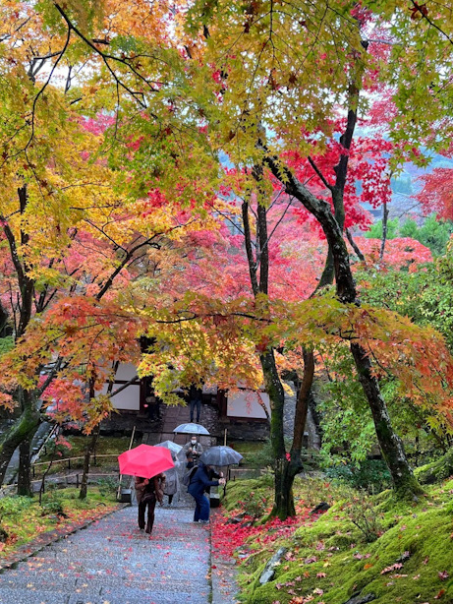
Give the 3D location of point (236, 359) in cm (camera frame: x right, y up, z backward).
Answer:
(9, -59, -553)

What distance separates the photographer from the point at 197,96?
4.39 metres

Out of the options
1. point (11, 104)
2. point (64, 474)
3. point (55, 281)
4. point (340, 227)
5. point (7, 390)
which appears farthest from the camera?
point (64, 474)

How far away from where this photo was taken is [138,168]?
468 cm

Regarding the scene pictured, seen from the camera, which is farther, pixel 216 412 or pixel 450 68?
pixel 216 412

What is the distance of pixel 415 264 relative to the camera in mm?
10771

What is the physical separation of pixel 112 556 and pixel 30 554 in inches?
46.2

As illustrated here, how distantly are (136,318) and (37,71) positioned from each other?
253 inches

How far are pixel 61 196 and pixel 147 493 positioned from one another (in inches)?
266

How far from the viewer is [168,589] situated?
19.6 ft

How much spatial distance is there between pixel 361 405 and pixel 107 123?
7.93 meters

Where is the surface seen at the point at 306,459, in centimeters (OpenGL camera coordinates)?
(285, -574, -1993)

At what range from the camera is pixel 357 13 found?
691 cm

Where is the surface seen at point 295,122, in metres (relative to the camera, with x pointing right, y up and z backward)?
(0.56, 1.50, -4.77)

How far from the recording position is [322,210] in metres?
6.97

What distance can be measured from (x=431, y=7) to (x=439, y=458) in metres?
7.68

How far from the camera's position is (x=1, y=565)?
6143mm

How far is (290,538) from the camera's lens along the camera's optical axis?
294 inches

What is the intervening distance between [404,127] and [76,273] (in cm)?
819

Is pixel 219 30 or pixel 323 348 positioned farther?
pixel 323 348

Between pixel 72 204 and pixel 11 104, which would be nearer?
pixel 11 104

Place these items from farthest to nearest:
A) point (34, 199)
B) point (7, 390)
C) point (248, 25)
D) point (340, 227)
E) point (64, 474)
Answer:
point (64, 474)
point (7, 390)
point (340, 227)
point (34, 199)
point (248, 25)

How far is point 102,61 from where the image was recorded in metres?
4.75
